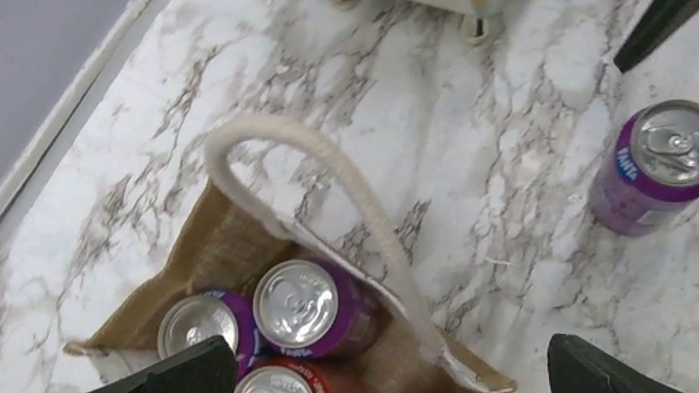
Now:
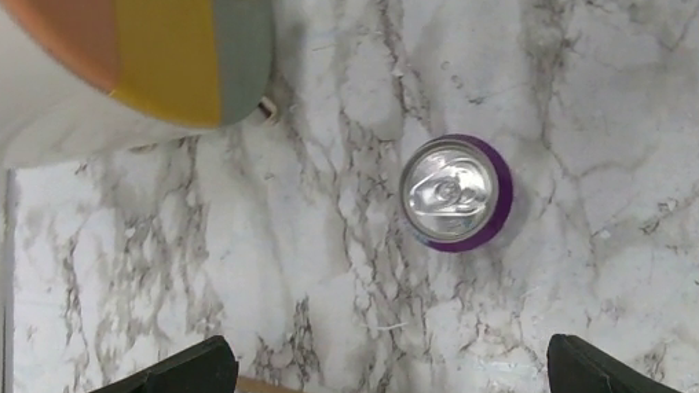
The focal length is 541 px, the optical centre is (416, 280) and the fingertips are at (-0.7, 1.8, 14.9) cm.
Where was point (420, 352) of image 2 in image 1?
[514, 294]
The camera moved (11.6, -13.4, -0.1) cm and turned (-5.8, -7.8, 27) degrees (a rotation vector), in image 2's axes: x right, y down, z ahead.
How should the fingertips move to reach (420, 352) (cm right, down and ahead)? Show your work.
In image 1: (514, 294)
Lens distortion: small
With the camera's turn undone = (514, 294) rotated by (5.8, 7.8, -27) degrees = (573, 175)
Disparity in y = 175 - 352 = -177 px
Pixels from centre = 175 - 280 = -105 px
Depth = (focal length × move down - pixels from centre × move ahead) / disparity = (541 × (-13.4) - (-105) × (-0.1)) / (-177) = (-7249.4 - 10.5) / (-177) = -7259.9 / (-177) = 41.0 cm
Right of the camera = (x - centre x) × depth / focal length = (420 - 416) × 41.0 / 541 = 0.3 cm
Down from the camera = (y - centre y) × depth / focal length = (352 - 280) × 41.0 / 541 = 5.5 cm
Offset = (right, down, depth) - fingertips = (0.3, 5.5, 41.0) - (-0.7, 1.8, 14.9) = (1.0, 3.7, 26.1) cm
Is that point where the fingertips would close? no
